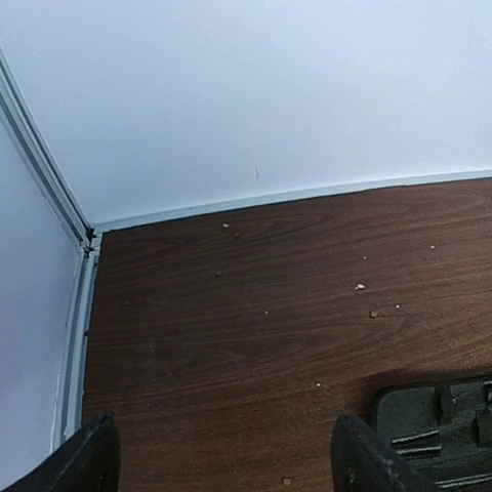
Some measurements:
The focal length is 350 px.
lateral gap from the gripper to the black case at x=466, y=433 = right: 25.5 cm
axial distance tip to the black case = 10.7 cm
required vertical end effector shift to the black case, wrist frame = down: 19.3 cm
